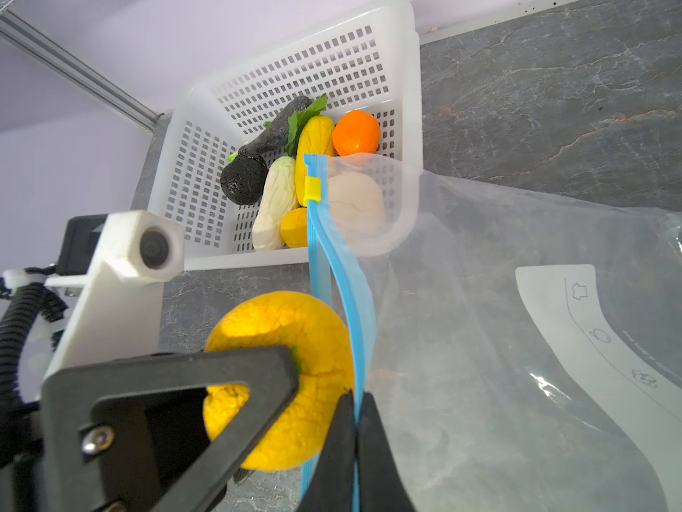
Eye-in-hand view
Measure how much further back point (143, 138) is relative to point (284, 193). 317 millimetres
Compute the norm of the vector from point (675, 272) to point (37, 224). 877 millimetres
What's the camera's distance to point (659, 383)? 212 millimetres
